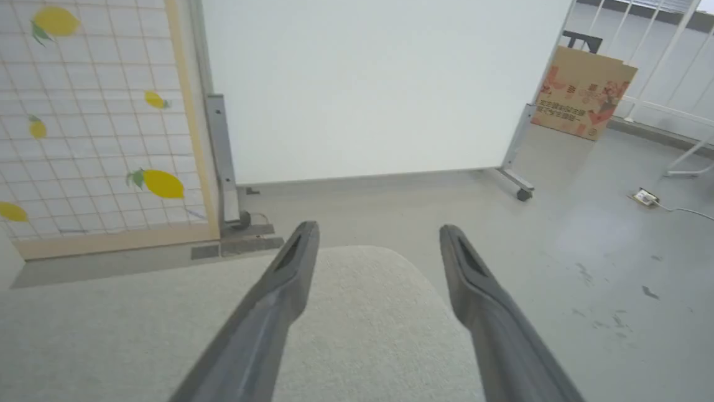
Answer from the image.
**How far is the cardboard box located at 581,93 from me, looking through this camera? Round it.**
182 centimetres.

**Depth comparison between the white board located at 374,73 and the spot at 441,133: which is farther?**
The spot at 441,133.

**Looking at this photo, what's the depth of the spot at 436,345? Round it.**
32 centimetres.

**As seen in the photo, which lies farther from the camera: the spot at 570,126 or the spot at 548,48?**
The spot at 570,126.

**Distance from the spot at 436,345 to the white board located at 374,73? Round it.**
82 centimetres.

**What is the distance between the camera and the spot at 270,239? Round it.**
92 centimetres.

